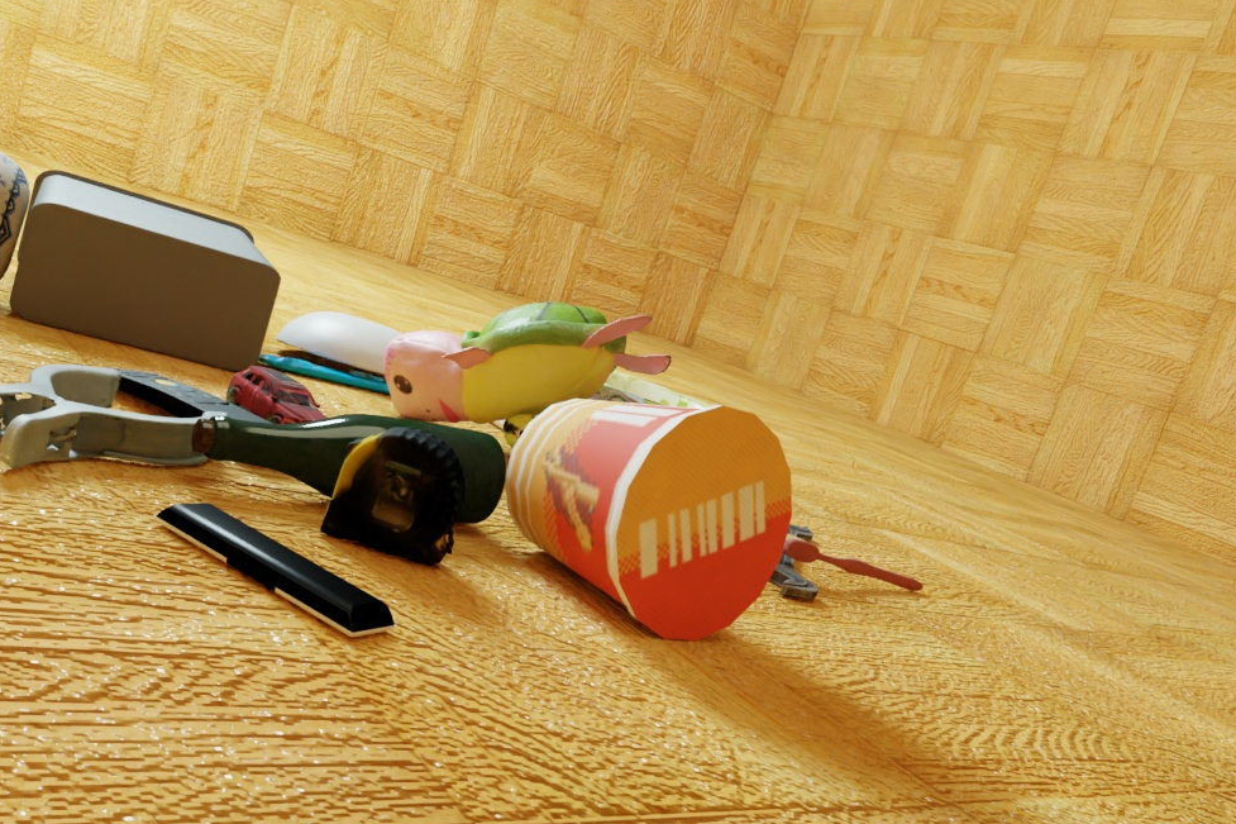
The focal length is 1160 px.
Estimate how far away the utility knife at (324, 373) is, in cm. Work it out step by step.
Edges: (259, 357), (387, 387)
Real span across the line of sight ≈ 11.5 cm
Apparent span = √((387 - 259)² + (387 - 357)²) = 131 px
Depth = focal length × real span / apparent span = 1160 × 11.5 / 131 = 101.8 cm
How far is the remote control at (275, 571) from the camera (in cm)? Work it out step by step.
Edges: (168, 507), (384, 630)
Real span across the line of sight ≈ 10.8 cm
Apparent span = √((384 - 168)² + (630 - 507)²) = 249 px
Depth = focal length × real span / apparent span = 1160 × 10.8 / 249 = 50.3 cm
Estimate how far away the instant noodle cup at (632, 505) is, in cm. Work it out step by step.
Edges: (507, 507), (792, 507)
Real span across the line of sight ≈ 15.9 cm
Apparent span = 792 - 507 = 285 px
Depth = focal length × real span / apparent span = 1160 × 15.9 / 285 = 64.7 cm
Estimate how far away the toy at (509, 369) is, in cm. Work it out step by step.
Edges: (386, 382), (650, 319)
Real span across the line of sight ≈ 21.8 cm
Apparent span = √((650 - 386)² + (382 - 319)²) = 271 px
Depth = focal length × real span / apparent span = 1160 × 21.8 / 271 = 93.3 cm
